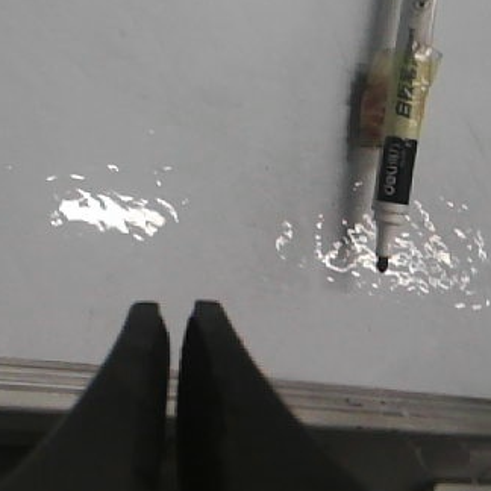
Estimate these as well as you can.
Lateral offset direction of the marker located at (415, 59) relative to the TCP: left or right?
Right, that's it.
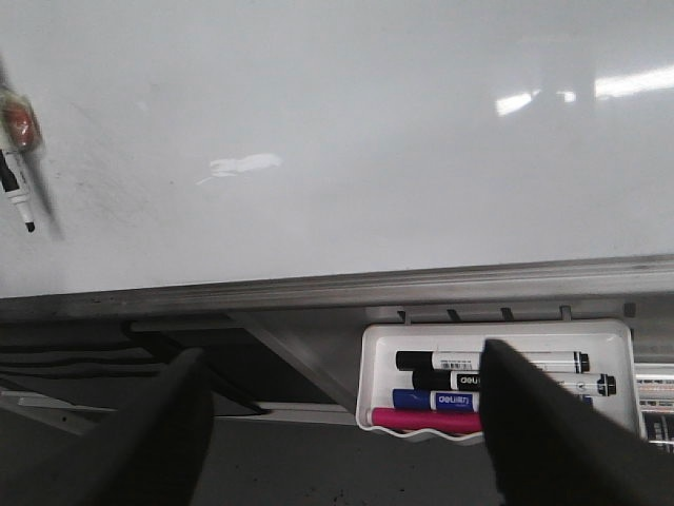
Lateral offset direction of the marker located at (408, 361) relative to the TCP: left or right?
Right, that's it.
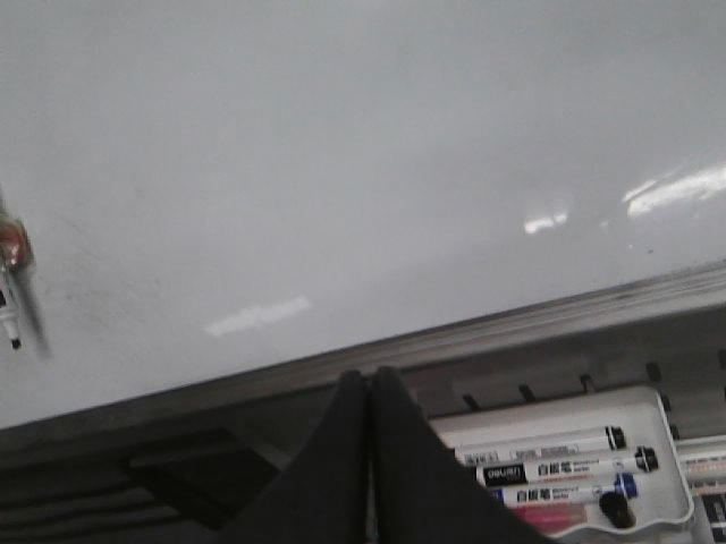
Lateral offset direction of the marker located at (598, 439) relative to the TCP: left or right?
Right, that's it.
